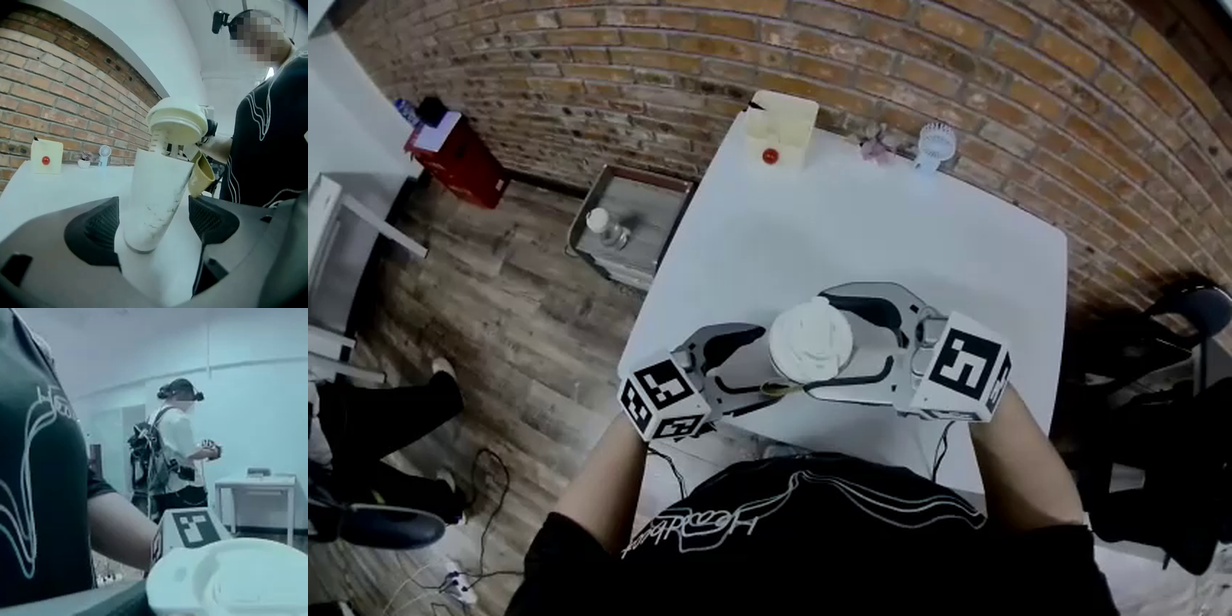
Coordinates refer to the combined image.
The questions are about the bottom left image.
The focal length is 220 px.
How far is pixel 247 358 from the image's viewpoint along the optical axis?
2.152 meters

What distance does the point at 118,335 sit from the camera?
10.407 ft

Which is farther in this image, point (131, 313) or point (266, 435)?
point (131, 313)

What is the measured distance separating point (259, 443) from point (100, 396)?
2413 mm

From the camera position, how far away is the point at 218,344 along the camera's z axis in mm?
2343

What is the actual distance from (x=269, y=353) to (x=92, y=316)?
285.8cm

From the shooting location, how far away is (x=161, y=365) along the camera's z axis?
2791 millimetres

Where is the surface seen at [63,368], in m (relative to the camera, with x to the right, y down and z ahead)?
(-1.534, -1.466, 3.624)

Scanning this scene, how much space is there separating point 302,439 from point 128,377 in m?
2.427

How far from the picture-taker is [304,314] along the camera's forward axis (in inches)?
68.06

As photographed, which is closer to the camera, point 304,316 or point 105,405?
point 304,316

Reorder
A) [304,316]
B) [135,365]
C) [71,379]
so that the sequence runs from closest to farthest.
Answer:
[304,316] → [135,365] → [71,379]

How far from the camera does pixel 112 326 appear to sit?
10.596ft

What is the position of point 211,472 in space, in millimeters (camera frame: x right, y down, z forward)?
(644, 126, 2477)

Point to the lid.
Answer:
(243,603)

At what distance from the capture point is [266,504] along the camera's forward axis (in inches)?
81.35

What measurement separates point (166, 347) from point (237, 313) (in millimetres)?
988

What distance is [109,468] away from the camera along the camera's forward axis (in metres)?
3.312
